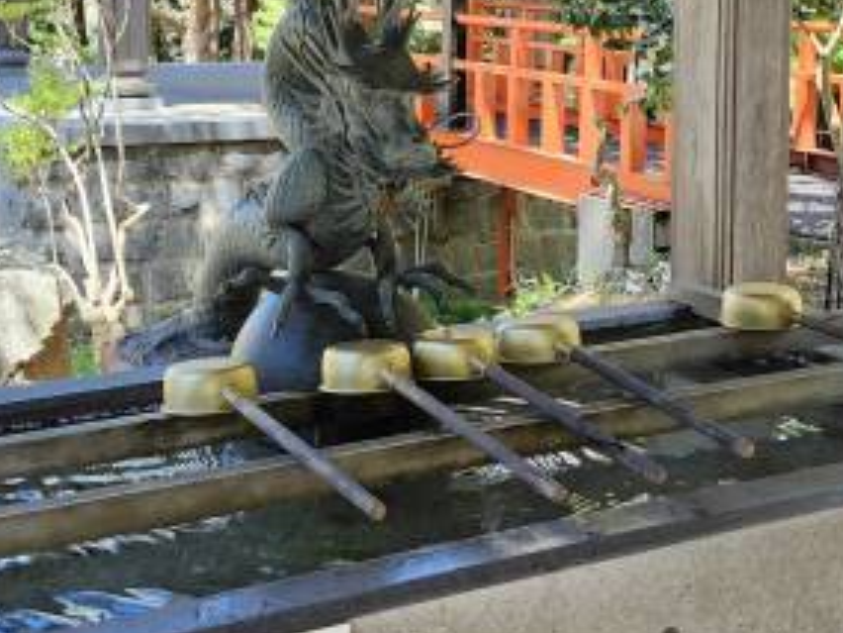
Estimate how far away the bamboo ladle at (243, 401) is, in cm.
268.0
